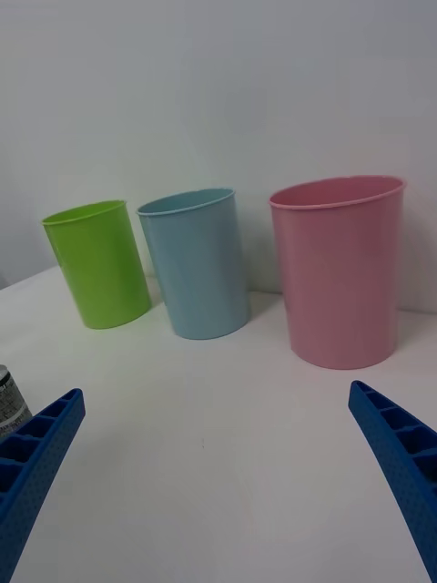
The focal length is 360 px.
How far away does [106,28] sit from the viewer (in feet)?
2.261

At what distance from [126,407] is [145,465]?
0.109 m

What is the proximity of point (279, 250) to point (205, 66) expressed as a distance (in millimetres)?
374

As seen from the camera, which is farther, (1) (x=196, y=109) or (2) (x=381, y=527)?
(1) (x=196, y=109)

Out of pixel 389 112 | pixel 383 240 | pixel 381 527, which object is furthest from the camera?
pixel 389 112

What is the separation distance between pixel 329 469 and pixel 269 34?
0.584m

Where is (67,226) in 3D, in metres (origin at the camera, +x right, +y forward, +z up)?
(-0.253, 0.615, 0.117)

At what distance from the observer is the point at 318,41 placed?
1.611 ft

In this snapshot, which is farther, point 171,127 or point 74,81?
point 74,81

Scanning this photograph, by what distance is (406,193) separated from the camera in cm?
51.0

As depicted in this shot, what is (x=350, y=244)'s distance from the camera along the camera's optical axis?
0.403m

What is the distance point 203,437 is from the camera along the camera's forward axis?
0.410 m

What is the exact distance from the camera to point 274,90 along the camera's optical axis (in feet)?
1.818

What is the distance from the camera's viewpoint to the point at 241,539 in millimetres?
300

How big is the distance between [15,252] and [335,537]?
1464 millimetres

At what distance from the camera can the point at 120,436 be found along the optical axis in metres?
0.435

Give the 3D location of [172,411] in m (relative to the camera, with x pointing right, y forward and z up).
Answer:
(-0.054, 0.459, -0.150)
